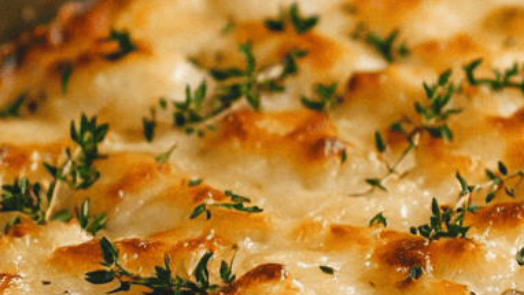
Is point [446, 264] more in the foreground than point [11, 15]? Return a boolean.

true

Report the point-to-point distance between point [146, 56] and the green herb garnish at [162, 276].

approx. 11.4cm

Compute the depth of the green herb garnish at [162, 276] in camera coordinates.

approx. 65.9cm

What's the 3D distance point [11, 15] to point [446, 264]?

approx. 19.0cm

Point [358, 276] closer than 200cm to the lens? Return a boolean.

true

Let me know the depth of point [146, 56].

approx. 75.6cm

